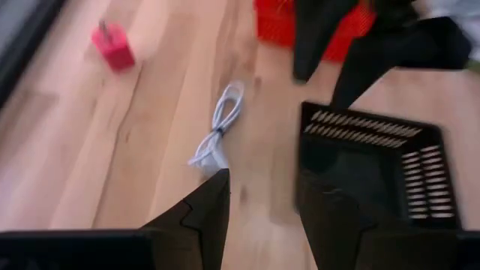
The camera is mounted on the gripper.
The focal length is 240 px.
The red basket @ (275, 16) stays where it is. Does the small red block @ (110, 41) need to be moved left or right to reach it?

right

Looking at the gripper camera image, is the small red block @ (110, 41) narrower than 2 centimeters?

No

